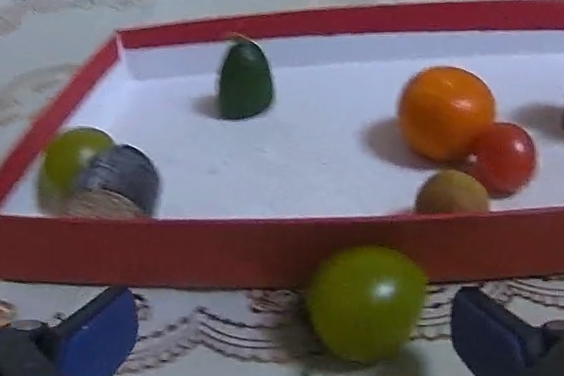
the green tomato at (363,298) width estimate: 0.033 m
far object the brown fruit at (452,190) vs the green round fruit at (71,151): The green round fruit
